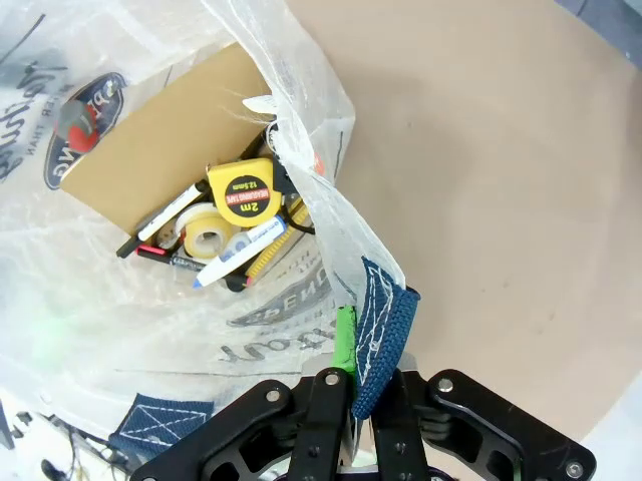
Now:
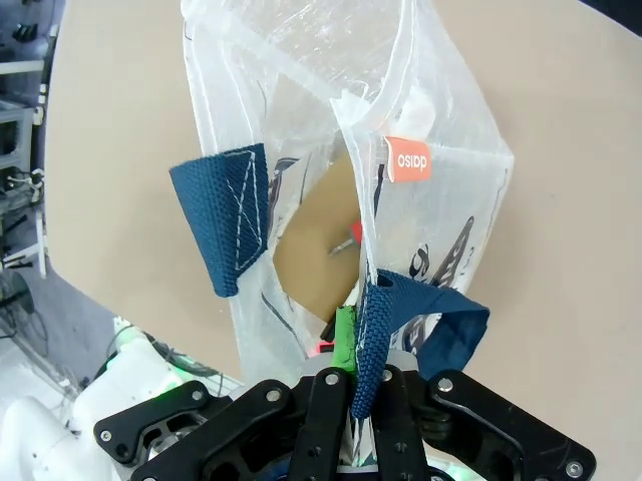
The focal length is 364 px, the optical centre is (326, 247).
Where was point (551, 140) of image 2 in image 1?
[421, 60]
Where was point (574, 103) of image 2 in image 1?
[451, 28]
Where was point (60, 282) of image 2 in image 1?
out of view
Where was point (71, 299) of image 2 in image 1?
out of view
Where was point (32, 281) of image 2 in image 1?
out of view
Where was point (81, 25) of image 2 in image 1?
out of view
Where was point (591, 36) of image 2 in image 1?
out of view
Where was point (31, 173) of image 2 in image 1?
out of view
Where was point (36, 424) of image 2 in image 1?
out of view
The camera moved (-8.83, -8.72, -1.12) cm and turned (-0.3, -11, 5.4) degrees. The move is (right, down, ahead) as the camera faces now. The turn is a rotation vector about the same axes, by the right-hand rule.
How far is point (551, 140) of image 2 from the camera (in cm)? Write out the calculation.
In image 1: (421, 60)
Lens distortion: too large to triangulate
Estimated depth ~ 29.9 cm
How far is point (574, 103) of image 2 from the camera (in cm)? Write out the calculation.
In image 1: (451, 28)
Lens distortion: too large to triangulate
Estimated depth ~ 28.1 cm
